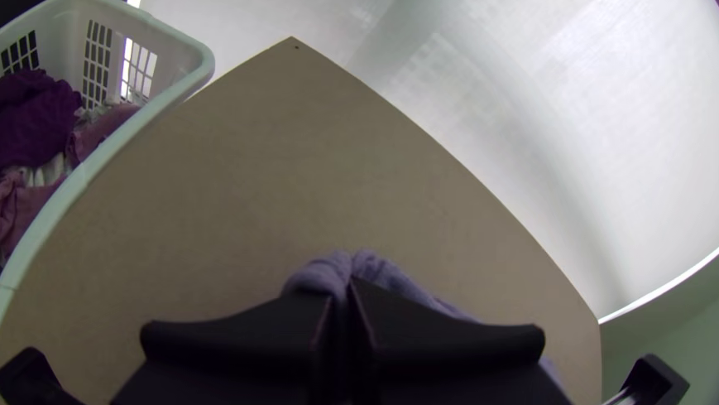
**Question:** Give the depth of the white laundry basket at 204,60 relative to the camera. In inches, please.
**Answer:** 10.5 inches.

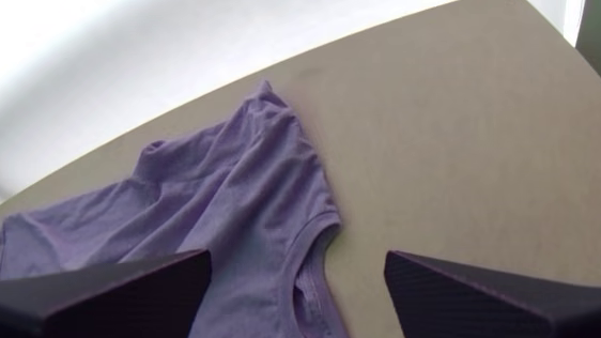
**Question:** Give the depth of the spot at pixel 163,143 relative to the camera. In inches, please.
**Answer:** 16.3 inches.

